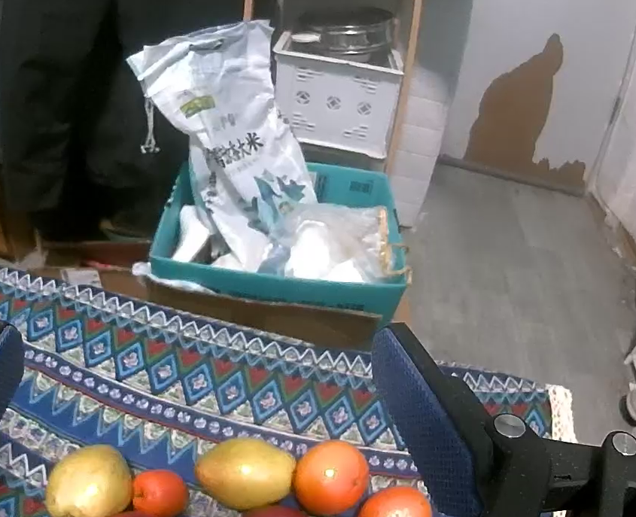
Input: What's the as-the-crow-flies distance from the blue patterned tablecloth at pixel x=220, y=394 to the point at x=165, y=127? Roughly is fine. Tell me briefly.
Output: About 374 millimetres apart.
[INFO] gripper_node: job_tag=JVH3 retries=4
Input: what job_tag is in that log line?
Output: JVH3
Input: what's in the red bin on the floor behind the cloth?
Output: The bin is teal, not red; it holds plastic bags.
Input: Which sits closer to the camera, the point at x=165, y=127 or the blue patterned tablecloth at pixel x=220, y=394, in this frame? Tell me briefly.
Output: Should be the blue patterned tablecloth at pixel x=220, y=394.
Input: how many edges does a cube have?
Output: 12
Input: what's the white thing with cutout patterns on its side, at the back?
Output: A plastic basket
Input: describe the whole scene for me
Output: Several fruits, some yellowish and some orange, sit along the near edge of a patterned cloth, with dark blue gripper fingers at the sides. Behind it are a bin full of plastic bags, a basket with a metal pot-like item on it, and some dark fabric hanging on the left. On the right is a grey floor and a pale wall or door with a big brown patch where the surface has come off.
